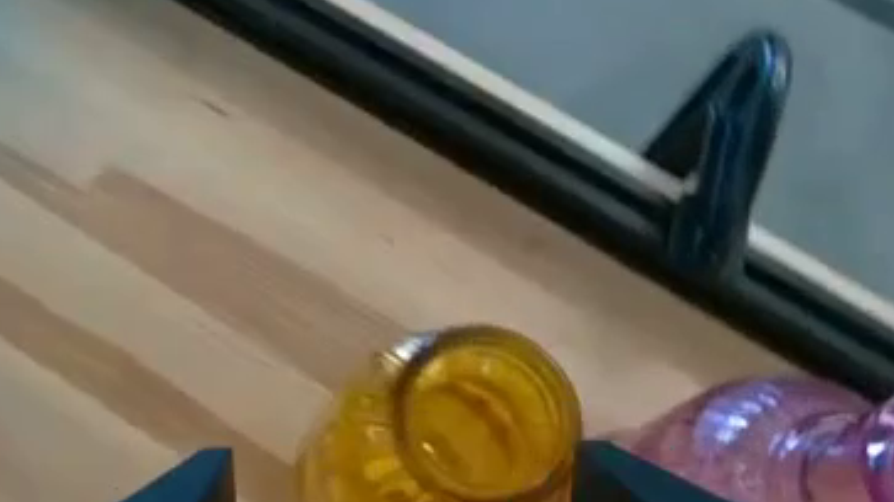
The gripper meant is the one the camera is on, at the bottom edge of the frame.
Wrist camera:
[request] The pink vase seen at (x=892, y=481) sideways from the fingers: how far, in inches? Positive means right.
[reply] 3.5
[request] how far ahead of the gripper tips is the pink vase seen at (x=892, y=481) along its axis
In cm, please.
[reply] 2.8
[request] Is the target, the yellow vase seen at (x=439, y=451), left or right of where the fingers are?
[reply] right
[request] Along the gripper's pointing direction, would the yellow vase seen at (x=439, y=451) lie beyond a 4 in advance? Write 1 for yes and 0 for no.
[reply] 0
